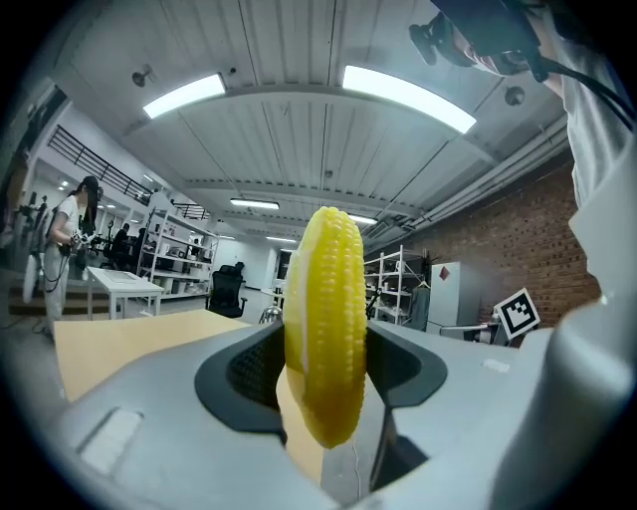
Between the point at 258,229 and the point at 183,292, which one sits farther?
the point at 258,229

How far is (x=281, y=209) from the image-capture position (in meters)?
4.04

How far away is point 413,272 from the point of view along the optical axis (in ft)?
9.12

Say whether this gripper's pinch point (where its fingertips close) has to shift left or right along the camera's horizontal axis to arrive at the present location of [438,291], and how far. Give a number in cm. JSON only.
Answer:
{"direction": "right", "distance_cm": 163.5}

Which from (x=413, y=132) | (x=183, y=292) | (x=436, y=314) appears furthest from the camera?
(x=183, y=292)

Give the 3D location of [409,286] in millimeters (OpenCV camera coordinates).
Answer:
(2113, 857, 3222)

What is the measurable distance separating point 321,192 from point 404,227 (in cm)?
205.8

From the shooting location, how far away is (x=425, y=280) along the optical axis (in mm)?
2264

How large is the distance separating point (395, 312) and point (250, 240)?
4891mm

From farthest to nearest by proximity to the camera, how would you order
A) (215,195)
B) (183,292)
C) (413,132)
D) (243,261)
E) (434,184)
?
1. (243,261)
2. (215,195)
3. (183,292)
4. (434,184)
5. (413,132)

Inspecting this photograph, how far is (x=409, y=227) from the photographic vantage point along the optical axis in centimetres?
310.6

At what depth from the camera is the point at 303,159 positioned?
2.12 metres

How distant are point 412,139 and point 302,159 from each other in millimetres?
1581

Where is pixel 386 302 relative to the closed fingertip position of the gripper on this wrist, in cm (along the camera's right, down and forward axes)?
(181.9, 138.7, 373.5)

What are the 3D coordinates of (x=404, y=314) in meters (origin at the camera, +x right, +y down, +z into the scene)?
(1.662, 1.268, 2.622)

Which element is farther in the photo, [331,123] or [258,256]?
[258,256]

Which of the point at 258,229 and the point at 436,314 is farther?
the point at 258,229

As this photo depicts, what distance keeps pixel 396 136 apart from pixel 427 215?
5.352 ft

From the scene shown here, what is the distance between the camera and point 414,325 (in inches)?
84.53

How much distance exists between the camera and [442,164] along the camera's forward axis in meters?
1.64

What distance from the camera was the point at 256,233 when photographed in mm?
4899

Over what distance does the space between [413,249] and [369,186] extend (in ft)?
6.35

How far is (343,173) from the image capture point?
2.33 metres

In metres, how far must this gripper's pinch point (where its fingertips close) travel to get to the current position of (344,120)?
2.01

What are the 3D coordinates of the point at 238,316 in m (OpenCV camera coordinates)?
(-1.247, 0.999, 2.003)

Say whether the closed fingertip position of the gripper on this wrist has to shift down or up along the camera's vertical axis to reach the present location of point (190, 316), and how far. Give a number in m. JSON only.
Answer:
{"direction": "down", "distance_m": 0.380}

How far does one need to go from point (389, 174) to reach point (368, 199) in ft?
2.55
